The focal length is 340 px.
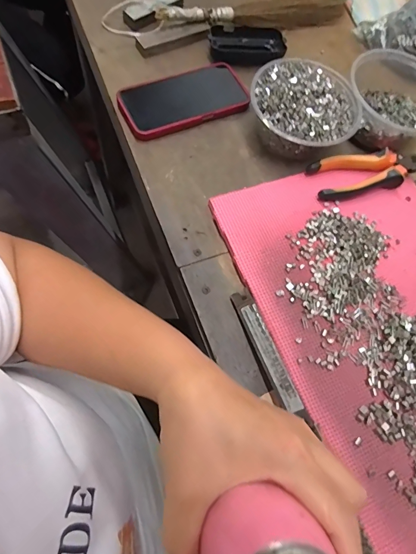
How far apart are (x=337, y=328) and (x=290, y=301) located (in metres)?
0.056

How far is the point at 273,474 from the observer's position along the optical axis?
0.174 metres

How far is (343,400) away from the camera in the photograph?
0.337 m

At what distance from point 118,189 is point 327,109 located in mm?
856

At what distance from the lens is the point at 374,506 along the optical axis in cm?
30.7

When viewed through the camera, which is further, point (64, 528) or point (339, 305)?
point (339, 305)

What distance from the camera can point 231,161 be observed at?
44.4 cm

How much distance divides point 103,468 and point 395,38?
67.0cm

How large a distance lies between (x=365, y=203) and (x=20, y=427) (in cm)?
41.7

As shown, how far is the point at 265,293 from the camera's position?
1.204 ft

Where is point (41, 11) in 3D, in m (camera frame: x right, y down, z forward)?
(-0.496, -0.790, 1.020)

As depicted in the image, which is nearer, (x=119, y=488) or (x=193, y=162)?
(x=119, y=488)

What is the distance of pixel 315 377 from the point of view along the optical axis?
0.342 meters

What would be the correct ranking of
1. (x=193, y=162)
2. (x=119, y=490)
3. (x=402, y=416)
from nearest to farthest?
(x=119, y=490)
(x=402, y=416)
(x=193, y=162)

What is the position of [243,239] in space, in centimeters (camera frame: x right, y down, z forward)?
(4.0, -4.3, 38.8)

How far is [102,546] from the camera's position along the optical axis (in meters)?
0.211

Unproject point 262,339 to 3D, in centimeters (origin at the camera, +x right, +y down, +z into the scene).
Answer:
(5.5, 6.3, 34.6)

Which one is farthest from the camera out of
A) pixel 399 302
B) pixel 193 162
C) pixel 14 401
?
pixel 193 162

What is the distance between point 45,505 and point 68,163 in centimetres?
98.8

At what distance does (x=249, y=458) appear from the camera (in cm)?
17.8

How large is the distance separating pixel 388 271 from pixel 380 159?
5.58 inches

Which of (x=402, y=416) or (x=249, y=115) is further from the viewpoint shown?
(x=249, y=115)

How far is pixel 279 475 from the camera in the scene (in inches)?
6.82
